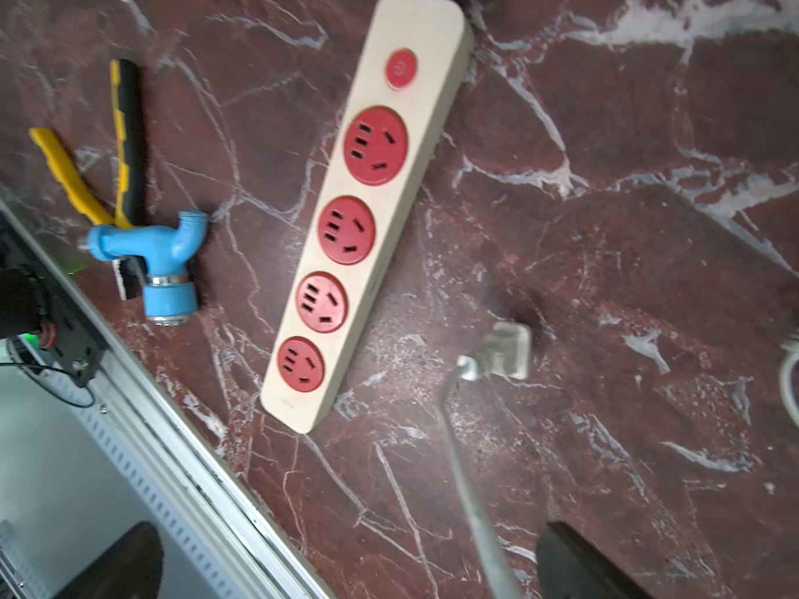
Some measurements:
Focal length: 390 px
Operator: Report the depth value at the power strip at x=413, y=62.
Robot: The power strip at x=413, y=62 has a depth from the camera of 7.5 in.
Operator: Figure out if the end effector must move up or down in its own image frame to point at the power strip at x=413, y=62.
Robot: Seen from the hand camera, aiming at the power strip at x=413, y=62 calls for a shift up.
Operator: Sideways distance, fingertips to the power strip at x=413, y=62?
Robot: To line the gripper up with the power strip at x=413, y=62, it needs to move 1.2 in to the right.
